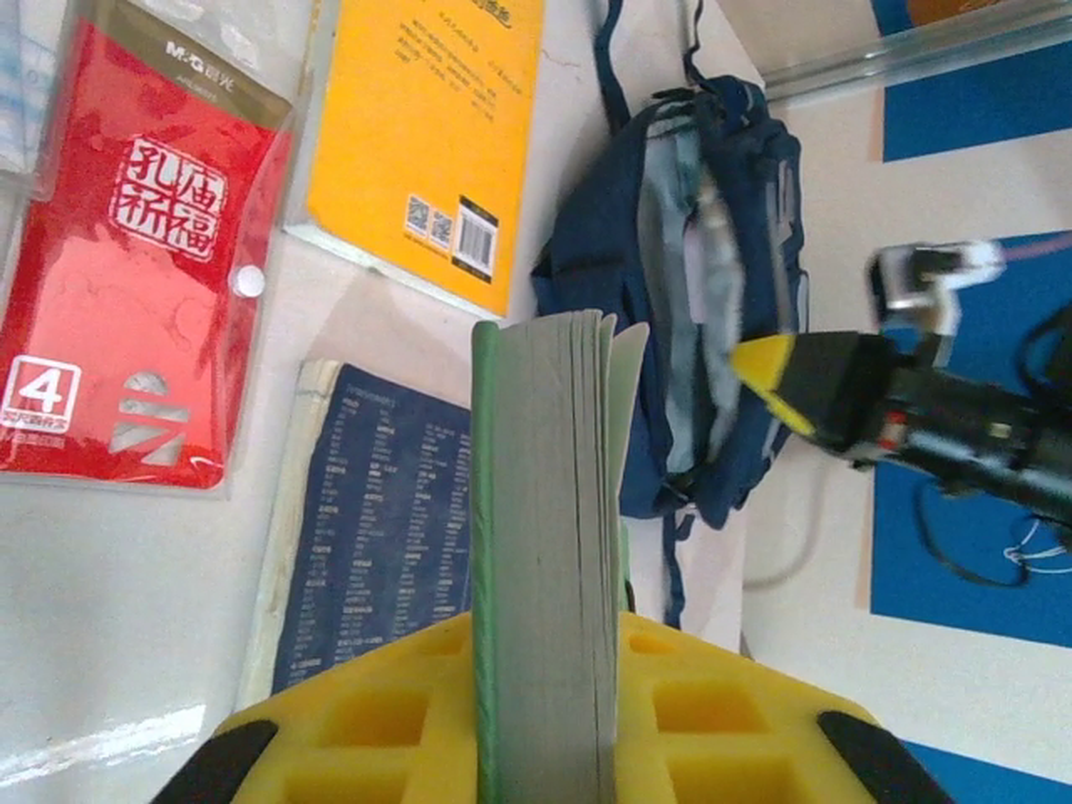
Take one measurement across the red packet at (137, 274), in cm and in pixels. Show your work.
Actual size ~ 16.1 cm
Edge pixels: (99, 479), (183, 36)
Size in pixels = sqrt((183 - 99)**2 + (479 - 36)**2) = 451 px
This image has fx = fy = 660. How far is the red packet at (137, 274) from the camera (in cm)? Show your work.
Depth = focal length * actual size / size in pixels = 660 * 16.1 / 451 = 23.6 cm
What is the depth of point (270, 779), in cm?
5.5
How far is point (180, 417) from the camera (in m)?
0.236
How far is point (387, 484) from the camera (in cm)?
30.8
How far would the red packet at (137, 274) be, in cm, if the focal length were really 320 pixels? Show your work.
Depth = focal length * actual size / size in pixels = 320 * 16.1 / 451 = 11.4 cm
